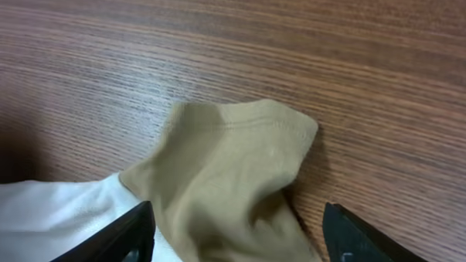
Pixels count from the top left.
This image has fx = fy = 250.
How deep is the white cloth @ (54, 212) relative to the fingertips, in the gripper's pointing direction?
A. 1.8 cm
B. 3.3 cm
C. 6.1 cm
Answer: B
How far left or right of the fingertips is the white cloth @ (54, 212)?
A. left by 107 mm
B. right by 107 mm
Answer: A
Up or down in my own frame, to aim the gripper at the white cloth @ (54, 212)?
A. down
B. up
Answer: A
